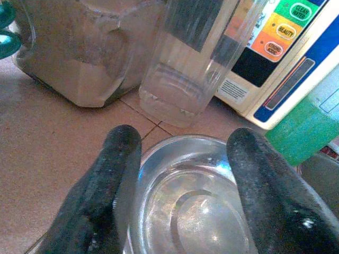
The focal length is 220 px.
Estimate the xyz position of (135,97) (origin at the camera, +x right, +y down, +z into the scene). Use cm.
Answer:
(-4.3, -3.6, 25.8)

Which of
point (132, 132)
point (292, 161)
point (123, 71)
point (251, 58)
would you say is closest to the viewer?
point (132, 132)

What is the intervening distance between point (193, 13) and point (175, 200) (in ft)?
0.527

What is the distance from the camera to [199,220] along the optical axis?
7.02 inches

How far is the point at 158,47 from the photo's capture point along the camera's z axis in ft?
0.645

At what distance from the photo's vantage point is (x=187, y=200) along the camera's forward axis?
0.187 metres

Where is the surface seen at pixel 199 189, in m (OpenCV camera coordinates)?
(0.026, 0.058, 0.198)

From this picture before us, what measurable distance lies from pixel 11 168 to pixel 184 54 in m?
0.173

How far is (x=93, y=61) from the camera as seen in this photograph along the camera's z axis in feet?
0.548

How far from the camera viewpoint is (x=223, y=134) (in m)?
0.266

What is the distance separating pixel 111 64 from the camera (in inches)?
6.92

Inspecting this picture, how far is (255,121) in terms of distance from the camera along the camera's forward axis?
27.3 cm

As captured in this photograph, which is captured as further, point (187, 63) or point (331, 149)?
point (331, 149)

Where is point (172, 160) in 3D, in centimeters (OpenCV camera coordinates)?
(0.2, 3.1, 20.2)

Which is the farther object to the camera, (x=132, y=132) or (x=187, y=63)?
(x=187, y=63)

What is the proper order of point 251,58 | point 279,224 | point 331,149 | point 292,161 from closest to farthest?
point 279,224 < point 251,58 < point 292,161 < point 331,149

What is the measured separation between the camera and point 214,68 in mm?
219

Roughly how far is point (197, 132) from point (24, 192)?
0.176 meters

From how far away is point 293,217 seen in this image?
0.057 metres

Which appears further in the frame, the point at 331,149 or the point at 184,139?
the point at 331,149

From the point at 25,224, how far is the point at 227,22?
217 millimetres

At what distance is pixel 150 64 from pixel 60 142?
0.109 metres

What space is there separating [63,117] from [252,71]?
20.6 centimetres
